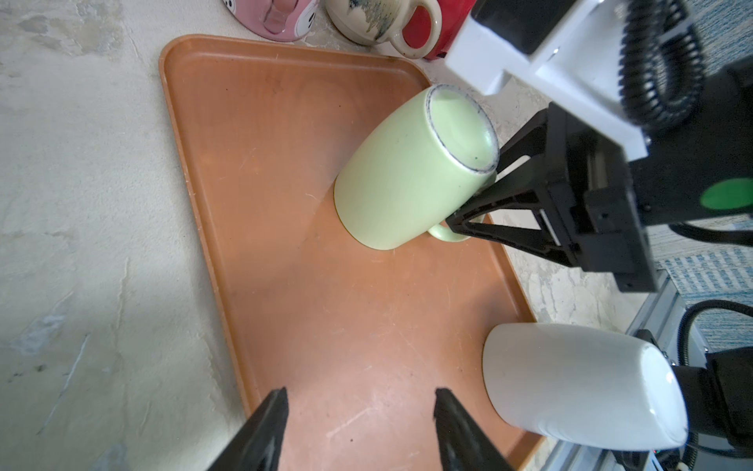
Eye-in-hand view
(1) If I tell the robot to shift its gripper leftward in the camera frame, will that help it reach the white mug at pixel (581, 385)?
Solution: no
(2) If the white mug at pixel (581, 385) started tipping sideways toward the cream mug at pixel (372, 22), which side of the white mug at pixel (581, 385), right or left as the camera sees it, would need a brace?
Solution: left
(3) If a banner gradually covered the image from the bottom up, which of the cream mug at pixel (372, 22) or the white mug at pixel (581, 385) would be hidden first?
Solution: the white mug
